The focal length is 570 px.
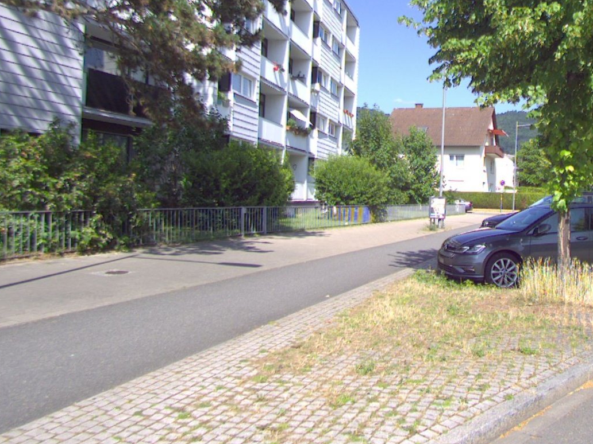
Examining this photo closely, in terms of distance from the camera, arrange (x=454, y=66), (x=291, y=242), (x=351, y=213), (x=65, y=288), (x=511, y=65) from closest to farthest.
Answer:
(x=511, y=65), (x=454, y=66), (x=65, y=288), (x=291, y=242), (x=351, y=213)

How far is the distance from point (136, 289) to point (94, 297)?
0.68 m

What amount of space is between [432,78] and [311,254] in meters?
5.75

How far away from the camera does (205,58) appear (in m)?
10.9

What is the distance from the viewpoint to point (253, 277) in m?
9.32

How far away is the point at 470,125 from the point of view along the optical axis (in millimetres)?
61240

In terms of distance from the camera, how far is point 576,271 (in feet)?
24.5

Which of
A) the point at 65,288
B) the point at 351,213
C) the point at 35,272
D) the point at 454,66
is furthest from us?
the point at 351,213

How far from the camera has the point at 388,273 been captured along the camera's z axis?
33.1 ft

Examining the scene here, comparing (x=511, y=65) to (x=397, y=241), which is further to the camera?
(x=397, y=241)

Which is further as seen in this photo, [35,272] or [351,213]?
[351,213]

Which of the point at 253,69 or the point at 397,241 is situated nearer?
the point at 397,241

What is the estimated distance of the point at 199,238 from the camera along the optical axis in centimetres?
1446

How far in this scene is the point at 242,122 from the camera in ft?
78.5

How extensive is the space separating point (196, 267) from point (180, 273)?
31.3 inches

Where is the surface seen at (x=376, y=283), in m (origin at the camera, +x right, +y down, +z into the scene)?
(1.28, 0.93, 8.98)

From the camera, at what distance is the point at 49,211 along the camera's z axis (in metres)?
10.6

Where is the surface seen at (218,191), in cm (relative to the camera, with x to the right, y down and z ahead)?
(-212, -85, 1649)

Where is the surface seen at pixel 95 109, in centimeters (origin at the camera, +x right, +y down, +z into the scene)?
(-608, -335, 1865)

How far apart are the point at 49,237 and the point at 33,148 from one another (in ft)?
5.18

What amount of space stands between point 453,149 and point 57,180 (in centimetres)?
5396

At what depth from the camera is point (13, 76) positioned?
1629 centimetres

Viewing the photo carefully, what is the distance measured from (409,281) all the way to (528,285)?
2.10m
